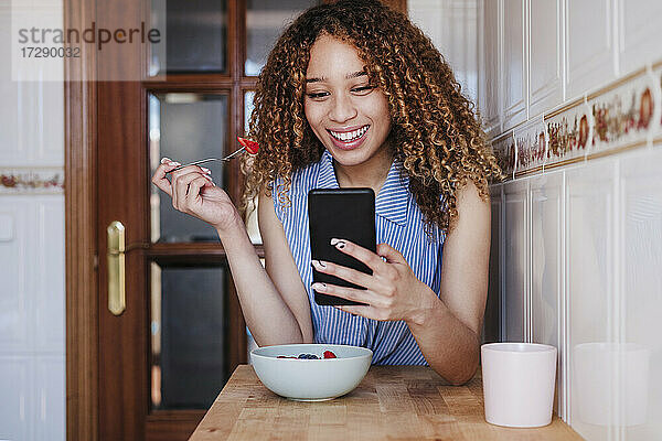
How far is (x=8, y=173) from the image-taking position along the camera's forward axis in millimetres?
2305

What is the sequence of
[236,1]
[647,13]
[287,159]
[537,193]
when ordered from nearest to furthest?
[647,13] → [537,193] → [287,159] → [236,1]

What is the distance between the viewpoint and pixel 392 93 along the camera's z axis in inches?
55.6

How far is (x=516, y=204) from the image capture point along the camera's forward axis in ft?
4.70

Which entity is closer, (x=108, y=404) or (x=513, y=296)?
(x=513, y=296)

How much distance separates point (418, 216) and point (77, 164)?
1.18 meters

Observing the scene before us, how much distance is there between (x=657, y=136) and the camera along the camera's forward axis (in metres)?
0.80

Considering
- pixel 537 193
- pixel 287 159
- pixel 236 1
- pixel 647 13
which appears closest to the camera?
pixel 647 13

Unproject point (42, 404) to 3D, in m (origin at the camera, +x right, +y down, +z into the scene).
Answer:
(-0.86, 0.54, 2.31)

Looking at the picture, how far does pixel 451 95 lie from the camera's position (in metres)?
1.53

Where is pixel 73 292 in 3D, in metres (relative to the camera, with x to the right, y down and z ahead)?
(-0.75, 0.21, 2.28)

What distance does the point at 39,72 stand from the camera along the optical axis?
2.29 meters

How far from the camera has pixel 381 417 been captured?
1097mm

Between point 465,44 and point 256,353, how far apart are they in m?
1.23

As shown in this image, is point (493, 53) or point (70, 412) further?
point (70, 412)

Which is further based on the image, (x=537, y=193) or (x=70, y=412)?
(x=70, y=412)

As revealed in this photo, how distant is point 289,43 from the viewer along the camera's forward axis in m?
1.49

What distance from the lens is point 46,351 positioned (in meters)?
2.31

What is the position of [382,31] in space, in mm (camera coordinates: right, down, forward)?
(94, -346, 1427)

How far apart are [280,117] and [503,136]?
455mm

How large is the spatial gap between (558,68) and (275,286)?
740 mm

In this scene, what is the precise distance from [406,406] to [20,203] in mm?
1578

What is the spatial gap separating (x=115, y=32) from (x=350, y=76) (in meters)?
1.16
